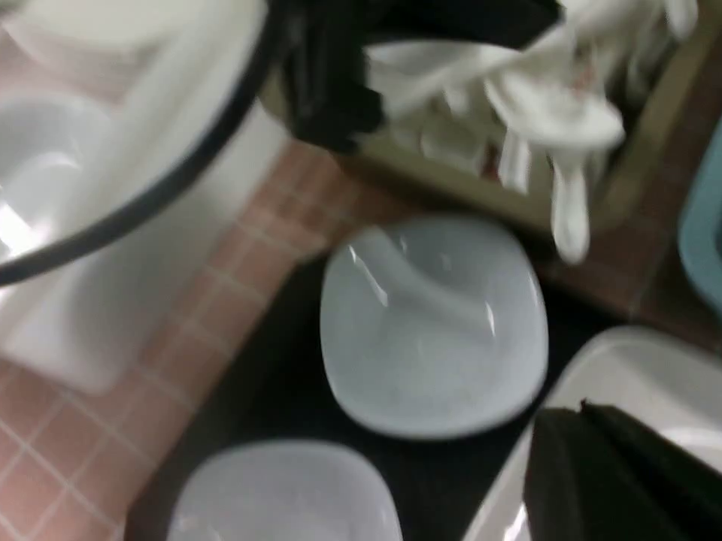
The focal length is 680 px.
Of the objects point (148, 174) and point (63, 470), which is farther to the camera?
point (63, 470)

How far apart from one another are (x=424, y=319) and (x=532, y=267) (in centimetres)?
7.0

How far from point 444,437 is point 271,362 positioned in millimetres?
110

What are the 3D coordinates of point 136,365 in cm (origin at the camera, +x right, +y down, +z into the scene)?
(-15.1, 6.4, 45.1)

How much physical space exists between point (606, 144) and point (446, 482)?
7.64 inches

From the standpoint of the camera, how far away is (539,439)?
10.4cm

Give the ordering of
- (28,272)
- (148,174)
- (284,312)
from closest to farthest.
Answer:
(28,272) < (148,174) < (284,312)

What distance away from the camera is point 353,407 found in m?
0.388

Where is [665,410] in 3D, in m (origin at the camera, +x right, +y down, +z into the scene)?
(0.160, 0.074, 0.368)

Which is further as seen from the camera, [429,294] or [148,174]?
[429,294]

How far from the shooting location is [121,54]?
0.468 meters

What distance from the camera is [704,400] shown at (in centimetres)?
36.5

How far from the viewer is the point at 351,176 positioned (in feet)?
1.580

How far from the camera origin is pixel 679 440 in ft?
1.183

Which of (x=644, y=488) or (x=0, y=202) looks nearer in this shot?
(x=644, y=488)

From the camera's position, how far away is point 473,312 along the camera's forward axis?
41.1 centimetres

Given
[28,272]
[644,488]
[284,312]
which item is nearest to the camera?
[644,488]

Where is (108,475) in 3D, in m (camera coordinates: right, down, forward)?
(-0.157, 0.128, 0.418)

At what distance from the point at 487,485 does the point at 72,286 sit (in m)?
0.251

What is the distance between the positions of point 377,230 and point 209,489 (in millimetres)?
183

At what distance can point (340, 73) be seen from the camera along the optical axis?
201 mm

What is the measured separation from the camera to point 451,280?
1.372 feet

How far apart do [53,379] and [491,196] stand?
1.048ft
